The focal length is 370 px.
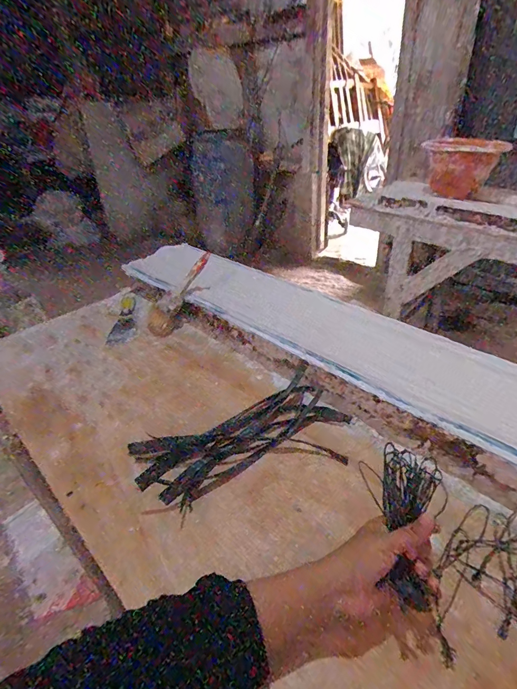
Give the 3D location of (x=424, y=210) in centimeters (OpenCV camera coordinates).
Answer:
(57.5, -46.3, 127.8)

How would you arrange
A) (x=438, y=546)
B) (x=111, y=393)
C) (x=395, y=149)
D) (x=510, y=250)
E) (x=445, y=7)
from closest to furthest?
1. (x=438, y=546)
2. (x=111, y=393)
3. (x=510, y=250)
4. (x=445, y=7)
5. (x=395, y=149)

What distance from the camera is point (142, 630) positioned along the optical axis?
321mm

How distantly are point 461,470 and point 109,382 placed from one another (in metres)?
0.56

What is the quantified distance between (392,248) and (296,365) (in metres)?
1.00

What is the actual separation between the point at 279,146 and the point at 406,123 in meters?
0.84

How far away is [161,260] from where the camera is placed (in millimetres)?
1004

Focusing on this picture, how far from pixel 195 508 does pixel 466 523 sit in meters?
0.32

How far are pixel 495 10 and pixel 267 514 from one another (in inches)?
87.57

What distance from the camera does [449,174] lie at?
1219mm

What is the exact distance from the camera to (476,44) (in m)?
1.67

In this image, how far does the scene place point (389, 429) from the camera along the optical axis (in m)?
0.54

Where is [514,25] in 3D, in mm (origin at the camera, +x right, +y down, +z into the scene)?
(1107, -1380, 1593)

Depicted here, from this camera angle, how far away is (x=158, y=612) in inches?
13.05

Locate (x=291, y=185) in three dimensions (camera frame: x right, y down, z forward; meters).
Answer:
(0.235, -1.128, 2.623)

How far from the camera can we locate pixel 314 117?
238.5cm

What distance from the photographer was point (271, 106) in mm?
2414

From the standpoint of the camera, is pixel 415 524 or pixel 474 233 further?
pixel 474 233

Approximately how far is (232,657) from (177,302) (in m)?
0.59

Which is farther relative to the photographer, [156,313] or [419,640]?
[156,313]

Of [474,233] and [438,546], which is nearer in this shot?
[438,546]

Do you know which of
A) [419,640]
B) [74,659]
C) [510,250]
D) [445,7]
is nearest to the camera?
[74,659]

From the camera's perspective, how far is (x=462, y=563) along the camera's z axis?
1.280 feet
